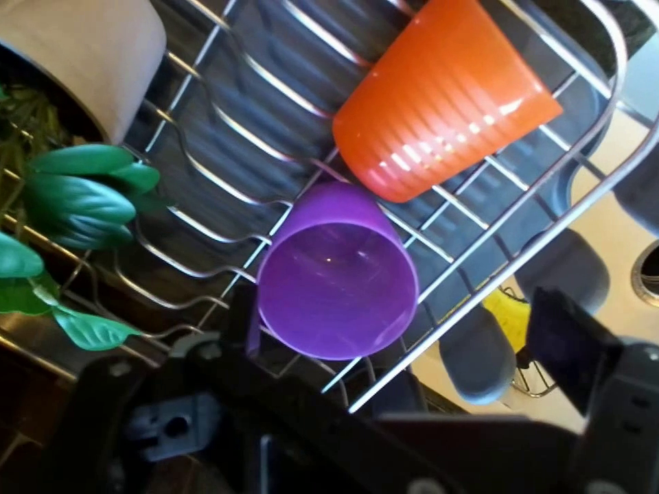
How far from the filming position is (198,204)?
0.32m

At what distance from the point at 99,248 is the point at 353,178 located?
0.15m

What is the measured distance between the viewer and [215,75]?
0.28 meters

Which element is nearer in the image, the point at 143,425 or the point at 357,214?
the point at 143,425

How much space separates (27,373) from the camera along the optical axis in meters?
0.37

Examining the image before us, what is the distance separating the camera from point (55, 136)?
221mm

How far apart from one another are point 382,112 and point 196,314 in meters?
0.20

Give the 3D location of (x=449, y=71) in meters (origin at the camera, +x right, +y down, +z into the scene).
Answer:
(0.048, -0.071, 0.206)

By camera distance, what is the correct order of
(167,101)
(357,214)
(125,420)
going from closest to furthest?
(125,420) → (357,214) → (167,101)

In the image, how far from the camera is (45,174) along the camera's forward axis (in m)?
0.19

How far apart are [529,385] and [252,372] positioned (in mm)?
523

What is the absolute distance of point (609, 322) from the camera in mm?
677

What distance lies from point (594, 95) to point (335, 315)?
19.1 centimetres

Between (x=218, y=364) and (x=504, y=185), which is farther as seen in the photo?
(x=504, y=185)

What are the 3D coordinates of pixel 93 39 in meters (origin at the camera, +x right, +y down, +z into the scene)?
(-0.102, -0.089, 0.211)

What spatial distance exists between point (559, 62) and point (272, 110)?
154mm

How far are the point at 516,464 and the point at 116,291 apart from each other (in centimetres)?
30.6

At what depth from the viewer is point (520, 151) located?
31.2 cm

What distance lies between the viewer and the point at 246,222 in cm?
32.2

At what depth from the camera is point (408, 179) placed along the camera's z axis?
0.24 metres

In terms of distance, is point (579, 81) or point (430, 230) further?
point (430, 230)

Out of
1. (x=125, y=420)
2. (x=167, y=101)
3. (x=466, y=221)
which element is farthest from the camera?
(x=466, y=221)

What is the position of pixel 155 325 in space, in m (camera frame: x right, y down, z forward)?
(-0.123, 0.055, 0.347)
